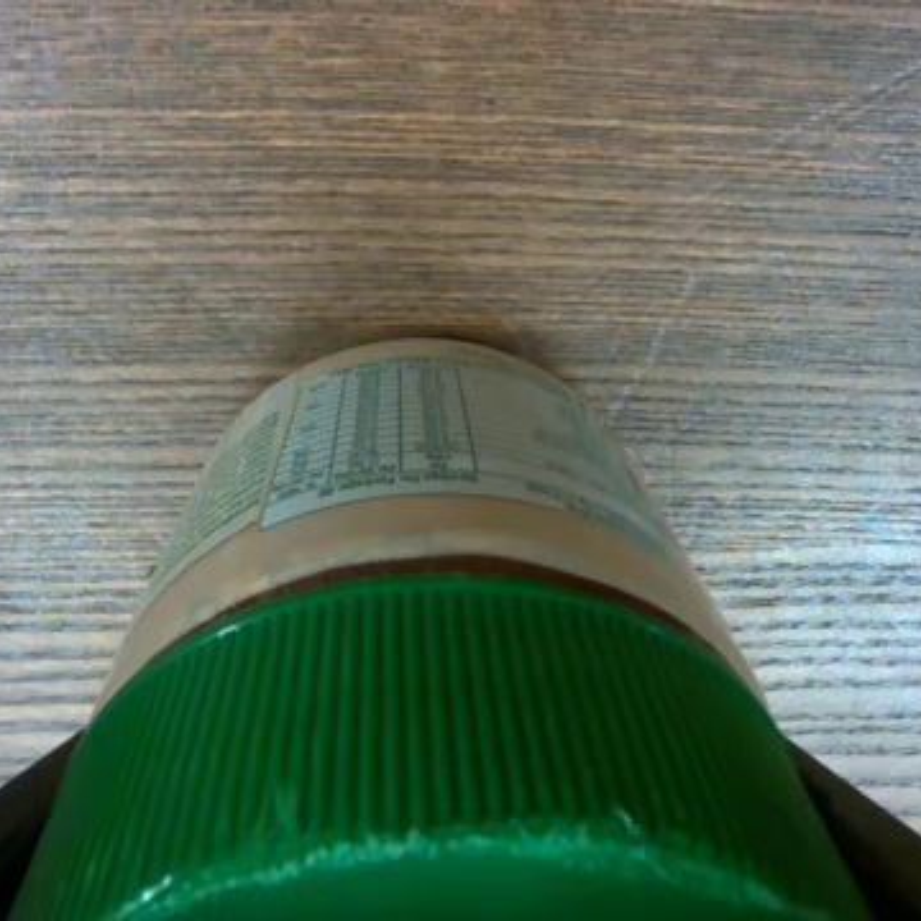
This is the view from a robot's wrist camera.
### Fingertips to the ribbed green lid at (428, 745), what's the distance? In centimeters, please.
About 4.3 cm

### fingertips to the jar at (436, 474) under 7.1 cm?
Yep

